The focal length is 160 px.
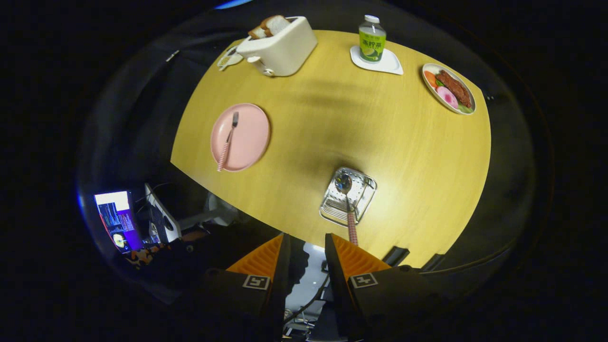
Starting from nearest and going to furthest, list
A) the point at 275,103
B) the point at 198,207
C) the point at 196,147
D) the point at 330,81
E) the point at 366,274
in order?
the point at 366,274 → the point at 330,81 → the point at 275,103 → the point at 196,147 → the point at 198,207

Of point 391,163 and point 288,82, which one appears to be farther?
point 288,82

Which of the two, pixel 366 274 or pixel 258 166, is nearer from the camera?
pixel 366 274

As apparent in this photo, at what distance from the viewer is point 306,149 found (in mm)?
359

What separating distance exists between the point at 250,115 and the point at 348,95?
0.268 meters

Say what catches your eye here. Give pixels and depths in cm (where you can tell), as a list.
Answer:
- white square coaster (390, 62)
- round yellow wooden table (403, 152): 29.8 cm

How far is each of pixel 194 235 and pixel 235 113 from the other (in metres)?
0.516

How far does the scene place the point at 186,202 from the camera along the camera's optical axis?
1.251 metres

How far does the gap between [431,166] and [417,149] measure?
5.8cm

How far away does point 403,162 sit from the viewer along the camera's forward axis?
0.988ft

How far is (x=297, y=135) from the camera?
1.184ft

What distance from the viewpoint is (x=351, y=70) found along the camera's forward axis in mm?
304

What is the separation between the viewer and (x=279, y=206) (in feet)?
1.296

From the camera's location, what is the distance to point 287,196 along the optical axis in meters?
0.385

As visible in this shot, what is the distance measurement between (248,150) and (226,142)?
0.273ft

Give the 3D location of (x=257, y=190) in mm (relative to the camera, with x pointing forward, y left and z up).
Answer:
(408, 137, -42)

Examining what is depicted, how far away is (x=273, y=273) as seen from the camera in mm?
78

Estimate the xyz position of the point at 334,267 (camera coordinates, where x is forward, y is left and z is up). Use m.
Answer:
(0.089, -0.019, -0.071)
